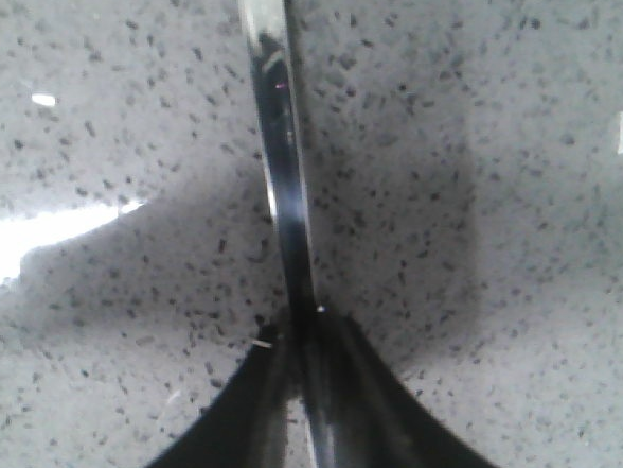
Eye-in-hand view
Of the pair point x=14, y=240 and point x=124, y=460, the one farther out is point x=124, y=460.
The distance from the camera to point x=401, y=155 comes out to 117 mm.
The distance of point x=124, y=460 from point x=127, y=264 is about 51 mm.
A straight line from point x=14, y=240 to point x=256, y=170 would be 52 mm long.
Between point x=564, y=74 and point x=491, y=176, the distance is 27 mm.
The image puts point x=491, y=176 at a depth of 123 mm.
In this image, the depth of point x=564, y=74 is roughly 118 mm.
